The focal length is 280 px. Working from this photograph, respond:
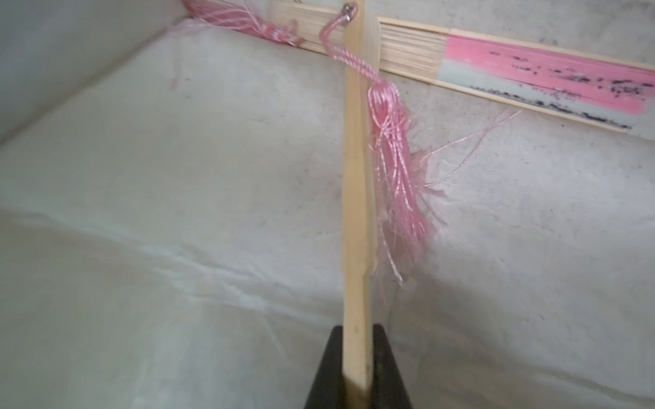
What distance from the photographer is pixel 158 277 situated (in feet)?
0.402

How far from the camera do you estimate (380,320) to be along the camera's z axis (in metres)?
0.129

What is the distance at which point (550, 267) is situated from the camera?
12.5 cm

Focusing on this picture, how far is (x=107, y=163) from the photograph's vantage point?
14.5cm

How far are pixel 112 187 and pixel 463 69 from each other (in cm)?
20.5

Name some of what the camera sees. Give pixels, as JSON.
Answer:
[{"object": "pink tassel", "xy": [396, 171]}, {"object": "slim bamboo folding fan", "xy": [354, 179]}]

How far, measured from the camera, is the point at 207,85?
0.168 m

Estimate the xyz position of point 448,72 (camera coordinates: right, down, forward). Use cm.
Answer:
(8.0, -8.1, 17.3)

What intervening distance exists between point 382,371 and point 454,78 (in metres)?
0.169

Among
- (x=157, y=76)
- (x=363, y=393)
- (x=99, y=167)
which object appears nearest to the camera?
(x=363, y=393)

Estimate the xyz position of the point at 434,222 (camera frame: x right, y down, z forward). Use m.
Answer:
(0.054, 0.008, 0.137)

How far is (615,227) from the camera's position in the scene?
5.12 inches

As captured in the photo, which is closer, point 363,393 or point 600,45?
point 363,393

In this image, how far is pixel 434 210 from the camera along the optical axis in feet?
0.456

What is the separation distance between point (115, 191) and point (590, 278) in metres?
0.223

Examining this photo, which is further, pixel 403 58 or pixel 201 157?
pixel 403 58

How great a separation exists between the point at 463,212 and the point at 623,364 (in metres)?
0.082

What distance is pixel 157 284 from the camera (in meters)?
0.121
